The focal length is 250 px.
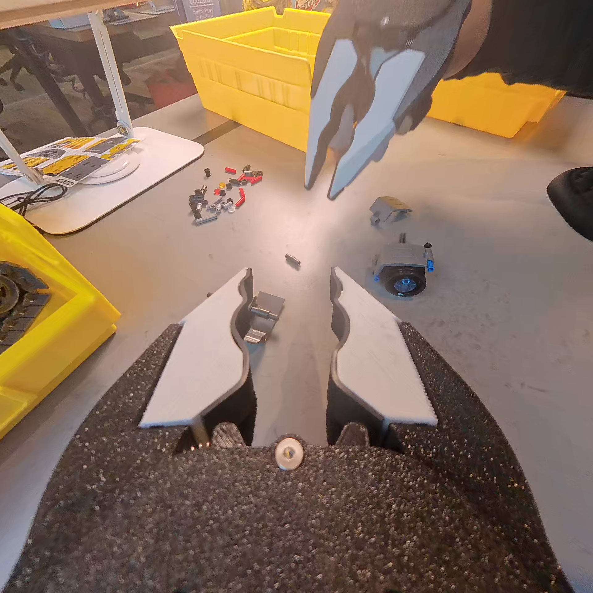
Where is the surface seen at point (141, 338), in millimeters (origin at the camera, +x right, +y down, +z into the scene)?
(-122, 33, 197)

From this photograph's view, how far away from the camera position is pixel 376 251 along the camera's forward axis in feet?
0.799

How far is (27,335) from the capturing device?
0.143 meters

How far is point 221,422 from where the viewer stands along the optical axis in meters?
0.066

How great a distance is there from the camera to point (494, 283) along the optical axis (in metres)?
0.218

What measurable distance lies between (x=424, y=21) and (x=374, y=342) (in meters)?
0.206

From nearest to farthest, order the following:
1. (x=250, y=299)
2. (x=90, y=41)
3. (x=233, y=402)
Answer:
1. (x=233, y=402)
2. (x=250, y=299)
3. (x=90, y=41)

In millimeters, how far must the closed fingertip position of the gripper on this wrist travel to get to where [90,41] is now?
1918

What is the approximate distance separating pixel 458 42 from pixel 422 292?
0.617 feet

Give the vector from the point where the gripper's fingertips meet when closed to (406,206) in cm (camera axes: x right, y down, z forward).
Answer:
(11.6, -8.0, 10.8)

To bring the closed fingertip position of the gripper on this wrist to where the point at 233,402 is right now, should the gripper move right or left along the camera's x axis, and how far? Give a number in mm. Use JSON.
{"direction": "left", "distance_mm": 17}

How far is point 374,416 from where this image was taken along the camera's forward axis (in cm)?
6.4

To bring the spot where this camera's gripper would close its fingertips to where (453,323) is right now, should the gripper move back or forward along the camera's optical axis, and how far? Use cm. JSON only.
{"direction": "forward", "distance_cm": 4.4}

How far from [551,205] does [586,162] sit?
0.406ft

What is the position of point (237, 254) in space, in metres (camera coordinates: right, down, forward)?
(-0.059, -0.042, 0.247)

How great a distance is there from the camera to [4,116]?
2135mm

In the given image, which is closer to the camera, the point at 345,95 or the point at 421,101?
the point at 421,101

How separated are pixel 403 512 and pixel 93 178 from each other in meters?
0.427

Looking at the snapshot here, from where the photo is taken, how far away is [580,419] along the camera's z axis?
0.513 ft

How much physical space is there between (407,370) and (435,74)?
191 mm

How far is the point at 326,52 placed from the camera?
187 millimetres

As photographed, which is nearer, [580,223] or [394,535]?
[394,535]

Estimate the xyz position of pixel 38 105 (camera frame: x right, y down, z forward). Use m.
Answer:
(-2.338, -1.735, 2.256)

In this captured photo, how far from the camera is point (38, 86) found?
249.7 cm

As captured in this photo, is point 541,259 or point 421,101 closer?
point 421,101

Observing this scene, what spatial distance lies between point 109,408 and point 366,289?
193mm

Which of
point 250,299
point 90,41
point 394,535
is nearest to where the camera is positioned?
point 394,535
